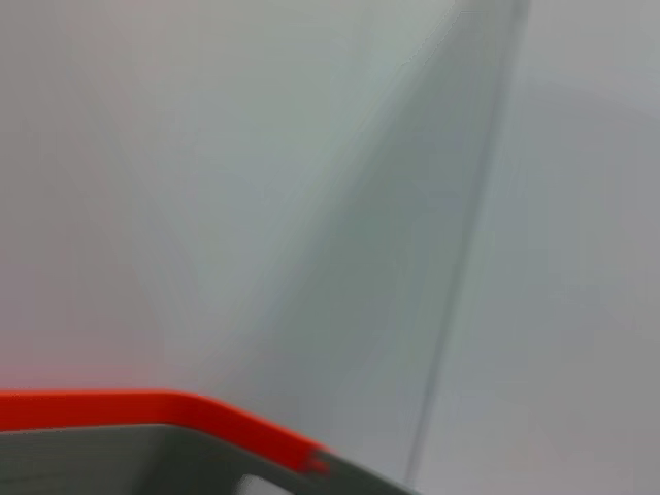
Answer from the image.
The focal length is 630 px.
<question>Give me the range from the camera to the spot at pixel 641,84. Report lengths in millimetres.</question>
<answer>873</answer>
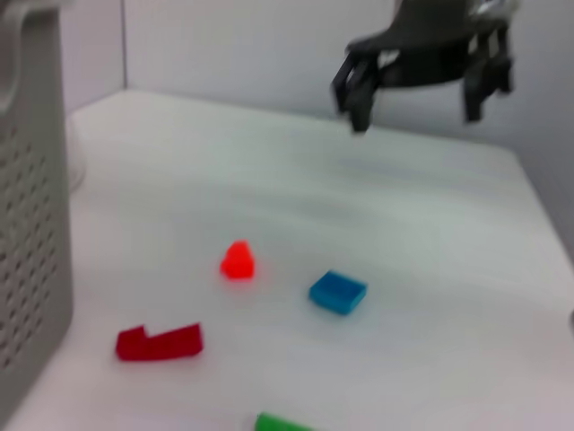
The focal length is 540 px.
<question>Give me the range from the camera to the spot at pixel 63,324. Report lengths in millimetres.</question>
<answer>313</answer>
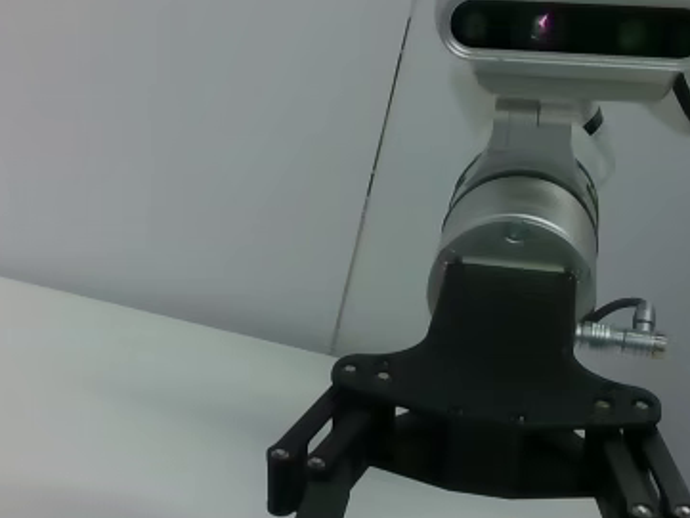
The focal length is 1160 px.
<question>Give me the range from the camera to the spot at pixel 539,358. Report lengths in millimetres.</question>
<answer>332</answer>
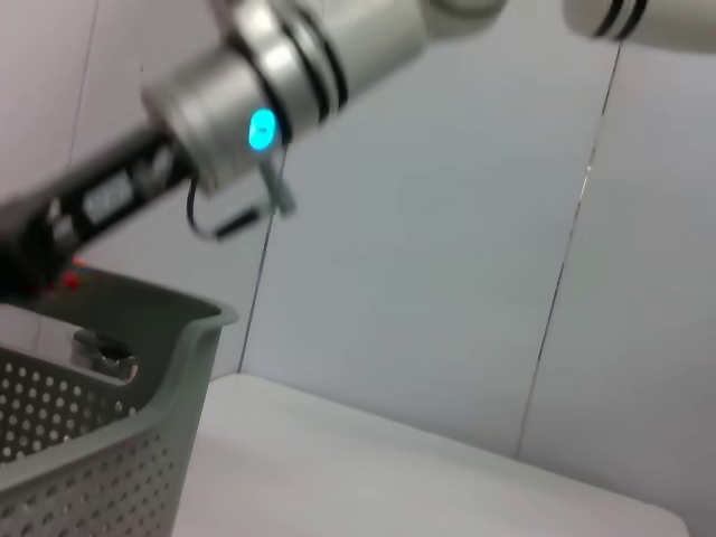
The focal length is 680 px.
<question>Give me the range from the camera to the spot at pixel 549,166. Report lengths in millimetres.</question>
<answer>855</answer>
